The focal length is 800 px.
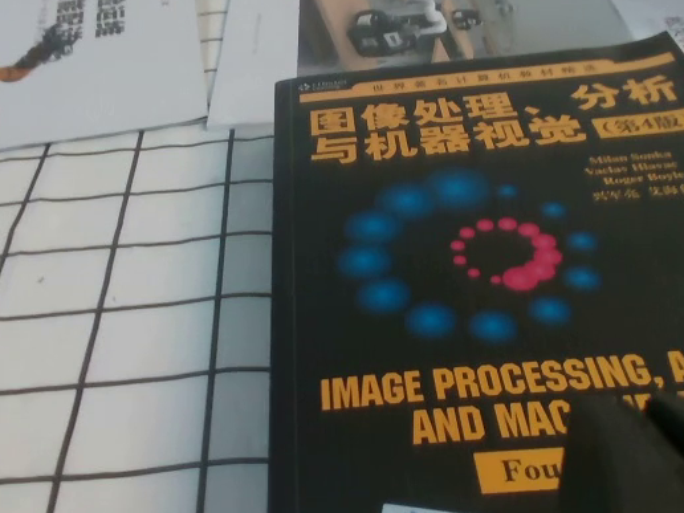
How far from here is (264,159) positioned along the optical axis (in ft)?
1.229

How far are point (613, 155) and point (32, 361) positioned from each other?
22.8cm

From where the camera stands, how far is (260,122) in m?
0.399

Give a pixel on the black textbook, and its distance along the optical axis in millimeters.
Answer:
(500, 288), 258 millimeters

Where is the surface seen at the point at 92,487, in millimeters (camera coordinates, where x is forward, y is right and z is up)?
(249, -78, -72)

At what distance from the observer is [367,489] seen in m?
0.207

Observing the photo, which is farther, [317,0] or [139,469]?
[317,0]

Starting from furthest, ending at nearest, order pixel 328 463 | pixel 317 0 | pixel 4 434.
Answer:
pixel 317 0 > pixel 4 434 > pixel 328 463

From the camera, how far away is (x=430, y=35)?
0.456 m

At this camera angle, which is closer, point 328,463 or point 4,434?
point 328,463

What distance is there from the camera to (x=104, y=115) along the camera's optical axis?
413mm

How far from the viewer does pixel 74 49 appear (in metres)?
0.469

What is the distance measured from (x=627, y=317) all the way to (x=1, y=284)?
0.236 meters

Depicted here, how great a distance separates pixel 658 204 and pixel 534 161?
4.8cm

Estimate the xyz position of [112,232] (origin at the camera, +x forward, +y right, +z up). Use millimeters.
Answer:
(343, -99, 10)

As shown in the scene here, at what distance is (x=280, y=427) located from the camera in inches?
8.90

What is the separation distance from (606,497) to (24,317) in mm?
270

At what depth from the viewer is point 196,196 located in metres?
0.358
